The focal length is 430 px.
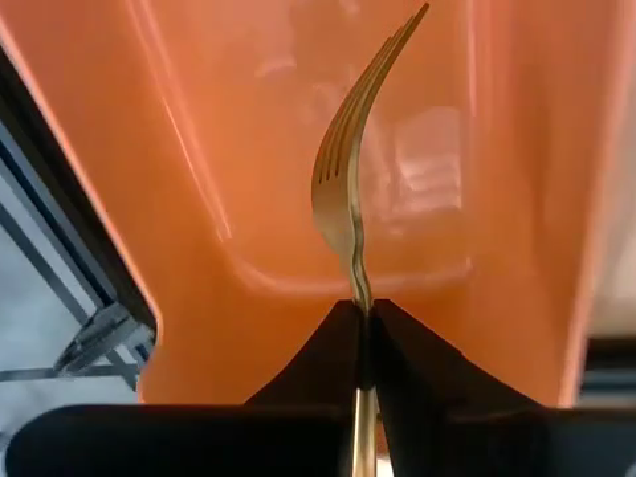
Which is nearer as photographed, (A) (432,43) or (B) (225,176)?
(A) (432,43)

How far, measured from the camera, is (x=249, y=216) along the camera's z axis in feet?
0.645

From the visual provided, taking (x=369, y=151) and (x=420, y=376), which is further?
(x=369, y=151)

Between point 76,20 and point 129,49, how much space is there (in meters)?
0.021

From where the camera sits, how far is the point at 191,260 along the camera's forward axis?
0.610 ft

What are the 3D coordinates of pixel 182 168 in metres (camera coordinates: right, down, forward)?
(-0.057, -0.029, 0.181)

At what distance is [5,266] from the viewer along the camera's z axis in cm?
157.4

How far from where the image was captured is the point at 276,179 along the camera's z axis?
184 millimetres

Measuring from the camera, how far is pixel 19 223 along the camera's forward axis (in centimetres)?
143.7

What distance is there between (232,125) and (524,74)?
0.354ft

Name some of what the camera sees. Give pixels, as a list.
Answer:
- gold fork (351, 199)

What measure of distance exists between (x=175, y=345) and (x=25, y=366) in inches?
87.09

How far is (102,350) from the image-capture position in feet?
0.740

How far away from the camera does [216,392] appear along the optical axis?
0.176 meters

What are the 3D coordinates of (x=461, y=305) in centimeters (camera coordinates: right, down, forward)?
(6.2, 2.9, 18.4)

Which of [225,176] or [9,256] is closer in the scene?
[225,176]

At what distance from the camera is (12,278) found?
1.603 meters

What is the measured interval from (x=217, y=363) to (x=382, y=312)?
112 millimetres
